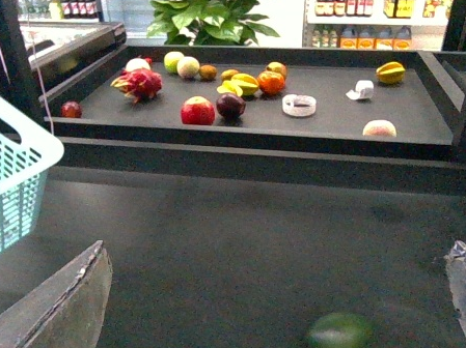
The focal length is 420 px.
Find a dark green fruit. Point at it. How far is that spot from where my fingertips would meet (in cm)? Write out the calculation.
Where the fingertips would meet: pixel (268, 252), depth ≈ 10.0 cm
Dark green fruit: pixel (339, 337), depth ≈ 53.0 cm
Forward = object depth - fingertip depth = 53.0 - 10.0 = 43.0 cm
Right of the fingertips ≈ 12.6 cm
Down from the fingertips ≈ 20.7 cm
Distance = sqrt(forward^2 + right^2 + down^2) = sqrt(43.0^2 + 12.6^2 + 20.7^2) = 49.4 cm
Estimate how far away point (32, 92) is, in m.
1.006
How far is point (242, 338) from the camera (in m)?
0.577
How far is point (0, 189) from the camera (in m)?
0.462
